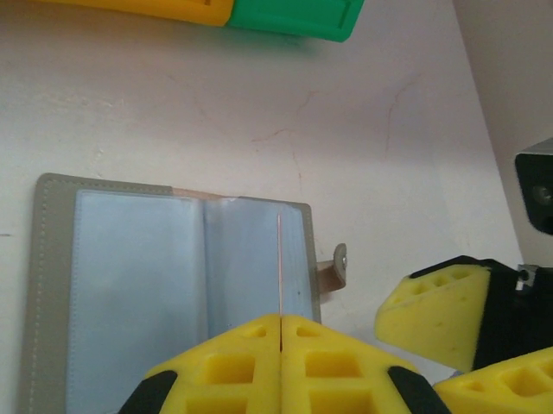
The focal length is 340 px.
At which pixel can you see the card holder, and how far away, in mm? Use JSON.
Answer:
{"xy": [129, 276], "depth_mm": 153}

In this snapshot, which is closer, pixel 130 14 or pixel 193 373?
pixel 193 373

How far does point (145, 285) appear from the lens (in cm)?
15.6

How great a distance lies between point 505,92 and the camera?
1.888 ft

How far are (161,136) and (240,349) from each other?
14.4cm

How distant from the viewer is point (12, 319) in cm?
12.8

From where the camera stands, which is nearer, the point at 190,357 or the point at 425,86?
the point at 190,357

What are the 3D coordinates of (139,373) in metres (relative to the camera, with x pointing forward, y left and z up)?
(0.147, 0.060, -0.073)

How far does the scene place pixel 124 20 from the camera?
7.33 inches

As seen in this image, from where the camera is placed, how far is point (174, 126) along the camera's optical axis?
7.55 inches

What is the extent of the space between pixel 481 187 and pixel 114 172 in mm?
471

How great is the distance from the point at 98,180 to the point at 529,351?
0.735ft

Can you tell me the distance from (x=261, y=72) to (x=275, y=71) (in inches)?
0.57

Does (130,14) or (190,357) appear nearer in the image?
(190,357)

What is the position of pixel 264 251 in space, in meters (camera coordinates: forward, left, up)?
(0.202, 0.007, -0.027)

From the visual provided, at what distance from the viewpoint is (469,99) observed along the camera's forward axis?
515mm

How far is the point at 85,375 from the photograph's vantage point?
13.6 cm

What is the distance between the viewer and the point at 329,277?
23.8 centimetres
